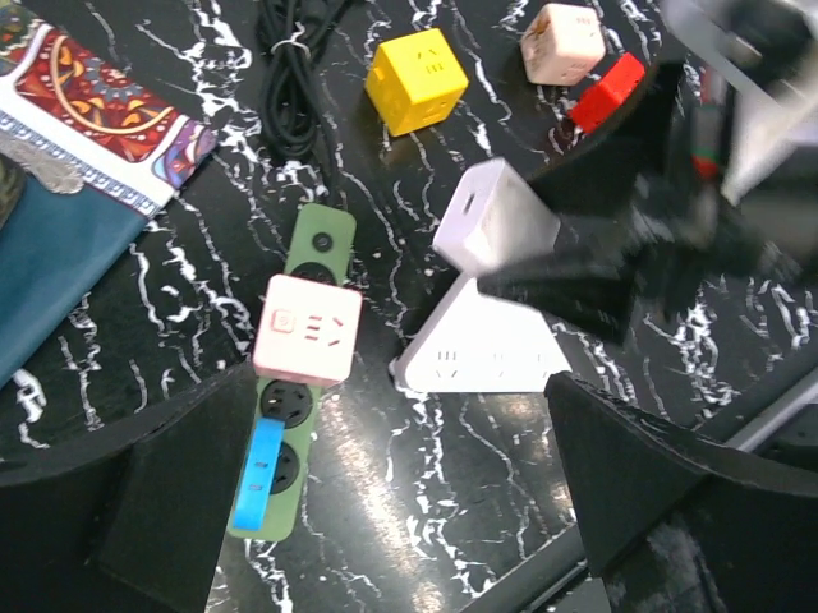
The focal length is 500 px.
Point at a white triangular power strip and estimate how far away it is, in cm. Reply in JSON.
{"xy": [481, 344], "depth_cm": 40.5}
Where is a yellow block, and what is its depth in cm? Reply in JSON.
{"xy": [416, 79], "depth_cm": 41.1}
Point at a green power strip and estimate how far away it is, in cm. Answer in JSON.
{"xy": [320, 256], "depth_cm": 38.6}
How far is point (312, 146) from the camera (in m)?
0.424
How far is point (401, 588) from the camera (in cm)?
38.2
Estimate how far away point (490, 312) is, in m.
0.407
